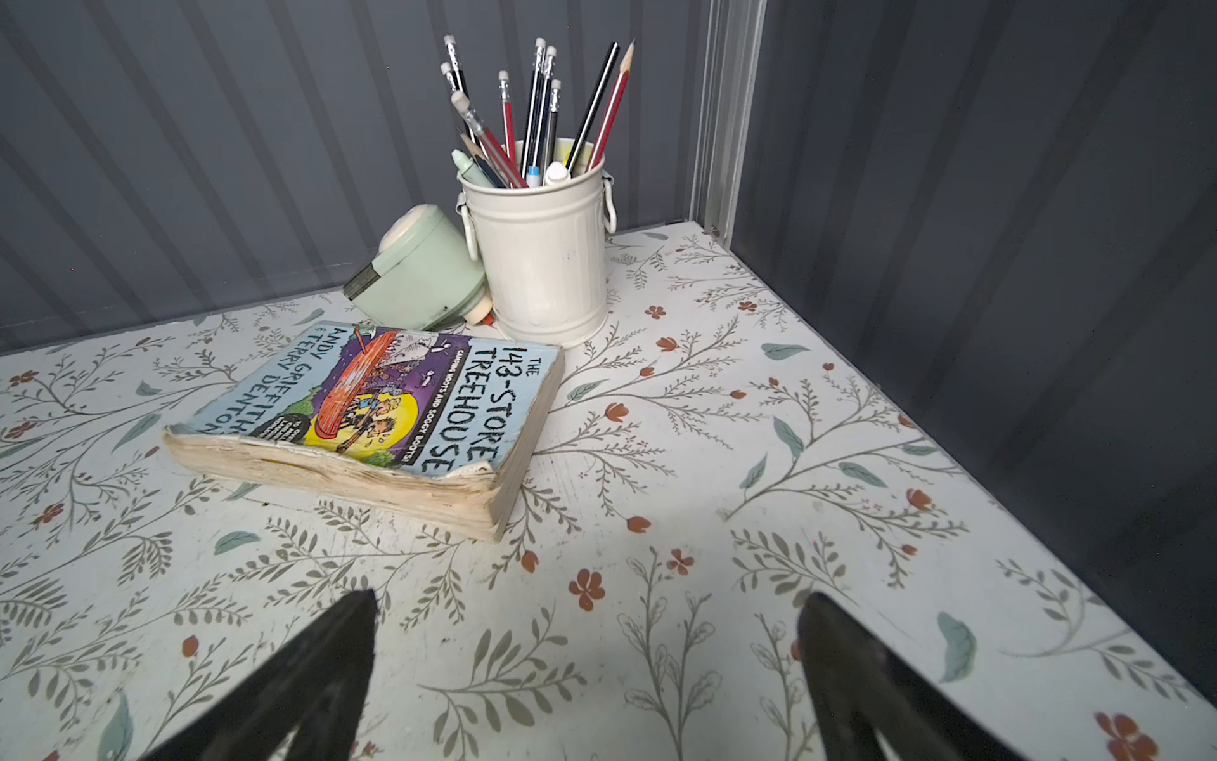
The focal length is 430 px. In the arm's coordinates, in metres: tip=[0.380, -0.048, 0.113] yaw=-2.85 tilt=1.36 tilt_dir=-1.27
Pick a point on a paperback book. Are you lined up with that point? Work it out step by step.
Paperback book: at (369, 407)
Where the gripper would land if lowered vertically: (605, 747)
Error right in the picture ≈ -0.135 m
Error up in the picture ≈ 0.141 m
Picture right, in the arm's axes = (cos(yaw), sin(yaw)) = (cos(-2.85), sin(-2.85)) = (-0.958, -0.287)
Picture up, in the arm's axes = (-sin(yaw), cos(yaw)) = (0.287, -0.958)
Move = error right · picture right + error up · picture up = -0.135 · (-0.958, -0.287) + 0.141 · (0.287, -0.958) = (0.170, -0.096) m
Goal = tip + move = (0.380, -0.048) + (0.170, -0.096) = (0.550, -0.144) m
Length of the move = √(0.170² + (-0.096)²) = 0.195 m
Lined up (within 0.02 m)? 0.195 ≥ 0.02, so no
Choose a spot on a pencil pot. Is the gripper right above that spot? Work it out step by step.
Pencil pot: at (541, 264)
Where the gripper would land if lowered vertically: (605, 747)
Error right in the picture ≈ -0.036 m
Error up in the picture ≈ 0.222 m
Picture right, in the arm's axes = (cos(yaw), sin(yaw)) = (cos(-2.85), sin(-2.85)) = (-0.958, -0.287)
Picture up, in the arm's axes = (-sin(yaw), cos(yaw)) = (0.287, -0.958)
Move = error right · picture right + error up · picture up = -0.036 · (-0.958, -0.287) + 0.222 · (0.287, -0.958) = (0.098, -0.202) m
Goal = tip + move = (0.380, -0.048) + (0.098, -0.202) = (0.478, -0.250) m
Length of the move = √(0.098² + (-0.202)²) = 0.225 m
Lined up (within 0.02 m)? 0.225 ≥ 0.02, so no
